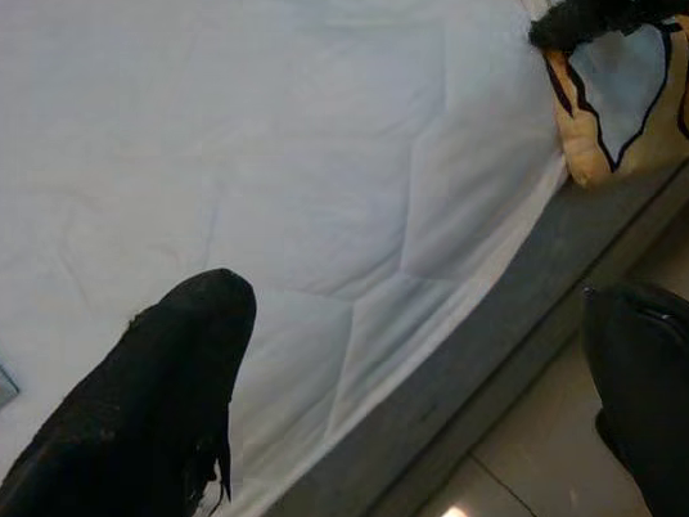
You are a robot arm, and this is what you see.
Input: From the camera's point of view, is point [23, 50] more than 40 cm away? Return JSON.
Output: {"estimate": true}
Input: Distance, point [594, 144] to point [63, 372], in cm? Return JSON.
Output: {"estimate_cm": 35.9}
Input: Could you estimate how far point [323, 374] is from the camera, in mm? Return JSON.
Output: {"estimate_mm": 316}
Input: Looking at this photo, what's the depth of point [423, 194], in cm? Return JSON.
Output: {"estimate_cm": 33.2}
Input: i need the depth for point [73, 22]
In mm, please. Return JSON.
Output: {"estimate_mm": 485}
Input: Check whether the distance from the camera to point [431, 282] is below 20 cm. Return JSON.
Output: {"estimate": false}
